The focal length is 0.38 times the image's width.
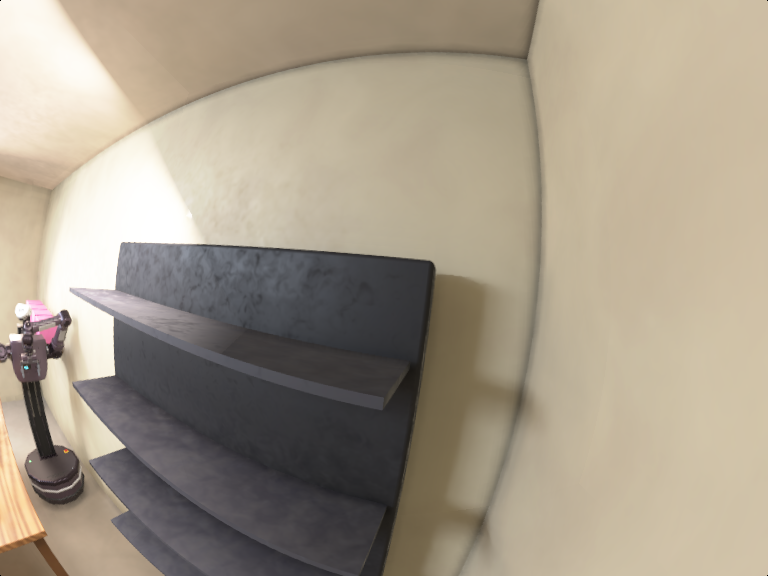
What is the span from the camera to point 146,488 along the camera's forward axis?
0.56 metres

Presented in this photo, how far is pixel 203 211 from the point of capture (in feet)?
2.51

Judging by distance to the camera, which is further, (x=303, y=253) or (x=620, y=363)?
(x=303, y=253)

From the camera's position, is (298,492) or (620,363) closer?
(620,363)

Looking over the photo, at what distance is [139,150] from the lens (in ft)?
3.05

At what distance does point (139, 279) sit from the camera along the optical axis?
0.68 metres

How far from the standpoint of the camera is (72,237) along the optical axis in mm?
1144

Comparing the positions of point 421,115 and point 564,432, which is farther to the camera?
point 421,115

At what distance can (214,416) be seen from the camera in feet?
1.90

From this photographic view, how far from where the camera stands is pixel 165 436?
1.685ft

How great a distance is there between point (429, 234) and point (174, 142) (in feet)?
3.56

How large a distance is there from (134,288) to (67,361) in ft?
5.39

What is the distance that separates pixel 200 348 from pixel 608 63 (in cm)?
66.1

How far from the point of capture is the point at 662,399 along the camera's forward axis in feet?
0.45

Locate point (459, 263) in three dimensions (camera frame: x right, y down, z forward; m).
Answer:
(0.158, -0.051, 0.588)

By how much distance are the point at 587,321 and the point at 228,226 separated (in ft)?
2.81

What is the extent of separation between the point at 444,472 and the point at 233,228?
83.8 centimetres

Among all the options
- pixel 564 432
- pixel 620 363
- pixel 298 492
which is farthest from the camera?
pixel 298 492

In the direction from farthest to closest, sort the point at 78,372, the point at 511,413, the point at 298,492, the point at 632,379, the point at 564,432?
the point at 78,372, the point at 511,413, the point at 298,492, the point at 564,432, the point at 632,379

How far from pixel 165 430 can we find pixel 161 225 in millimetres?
708

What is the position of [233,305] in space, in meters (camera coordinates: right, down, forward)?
(-0.329, 0.038, 0.572)

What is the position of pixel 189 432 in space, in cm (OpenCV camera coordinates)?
(-51.3, 38.1, 57.4)

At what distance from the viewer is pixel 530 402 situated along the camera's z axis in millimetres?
475
